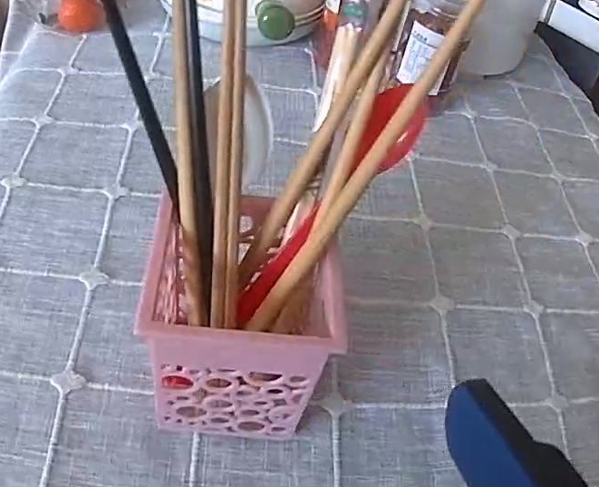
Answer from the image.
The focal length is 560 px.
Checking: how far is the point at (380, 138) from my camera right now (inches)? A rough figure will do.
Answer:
about 8 in
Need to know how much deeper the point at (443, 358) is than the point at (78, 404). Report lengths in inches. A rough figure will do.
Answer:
about 2 in
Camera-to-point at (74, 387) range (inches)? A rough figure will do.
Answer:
about 10 in
